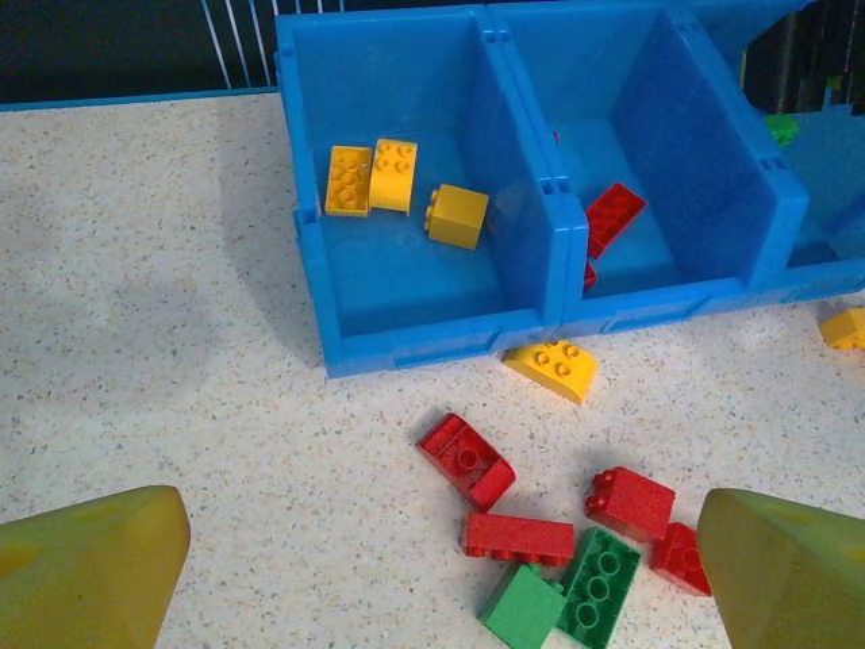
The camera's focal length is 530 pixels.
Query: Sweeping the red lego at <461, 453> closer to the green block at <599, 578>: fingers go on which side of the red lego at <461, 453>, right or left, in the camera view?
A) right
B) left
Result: B
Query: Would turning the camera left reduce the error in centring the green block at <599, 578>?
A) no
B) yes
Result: A
